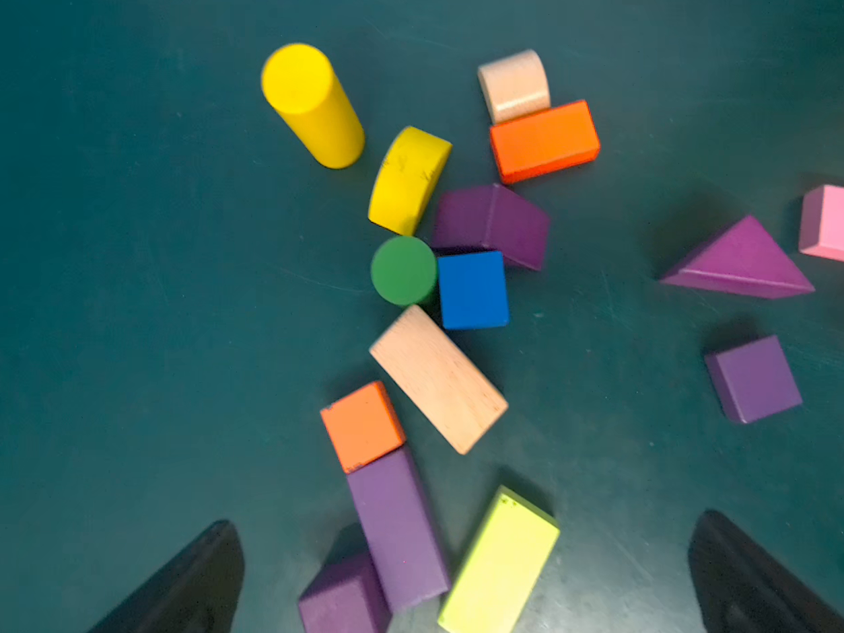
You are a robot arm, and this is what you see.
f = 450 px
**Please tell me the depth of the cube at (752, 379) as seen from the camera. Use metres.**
I'd say 0.204 m.

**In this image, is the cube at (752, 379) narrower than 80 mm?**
Yes.

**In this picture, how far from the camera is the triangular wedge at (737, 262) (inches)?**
Approximately 7.8 in.

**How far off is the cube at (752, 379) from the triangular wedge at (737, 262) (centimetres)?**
Around 5.0 cm.

